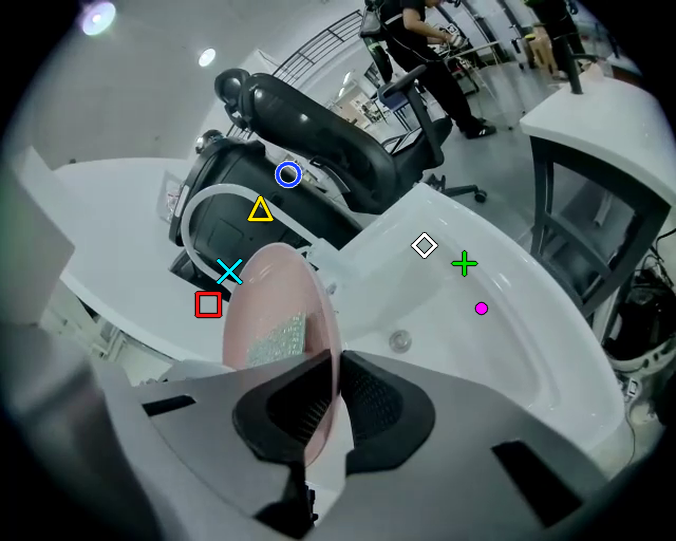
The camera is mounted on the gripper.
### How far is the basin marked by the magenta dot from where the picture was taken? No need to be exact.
about 23cm

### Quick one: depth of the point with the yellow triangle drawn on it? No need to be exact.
about 56cm

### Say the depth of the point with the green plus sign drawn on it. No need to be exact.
about 20cm

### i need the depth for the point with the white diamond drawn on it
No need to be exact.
about 29cm

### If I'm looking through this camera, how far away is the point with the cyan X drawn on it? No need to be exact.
about 69cm

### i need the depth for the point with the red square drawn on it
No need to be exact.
about 50cm

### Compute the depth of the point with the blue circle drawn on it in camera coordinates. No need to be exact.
about 59cm

